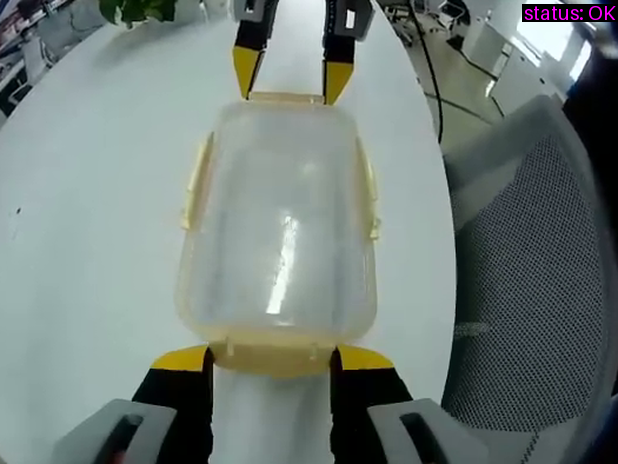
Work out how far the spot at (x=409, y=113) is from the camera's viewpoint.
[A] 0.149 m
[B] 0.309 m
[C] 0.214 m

[B] 0.309 m

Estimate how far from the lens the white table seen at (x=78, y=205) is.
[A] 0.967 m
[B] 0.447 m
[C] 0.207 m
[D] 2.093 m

[C] 0.207 m

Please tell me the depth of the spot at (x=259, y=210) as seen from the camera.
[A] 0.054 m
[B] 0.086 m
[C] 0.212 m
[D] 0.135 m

[C] 0.212 m

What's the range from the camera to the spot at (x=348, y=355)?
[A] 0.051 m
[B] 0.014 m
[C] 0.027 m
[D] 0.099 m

[D] 0.099 m

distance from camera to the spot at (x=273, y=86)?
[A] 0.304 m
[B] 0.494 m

[A] 0.304 m

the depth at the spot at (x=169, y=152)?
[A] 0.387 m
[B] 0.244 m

[B] 0.244 m

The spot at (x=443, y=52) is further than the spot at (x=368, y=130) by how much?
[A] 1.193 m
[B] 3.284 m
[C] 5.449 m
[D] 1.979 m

[D] 1.979 m

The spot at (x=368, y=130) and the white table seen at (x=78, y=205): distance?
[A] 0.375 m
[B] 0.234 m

[A] 0.375 m

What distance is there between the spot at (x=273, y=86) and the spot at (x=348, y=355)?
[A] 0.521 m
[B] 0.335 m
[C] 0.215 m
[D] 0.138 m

[B] 0.335 m

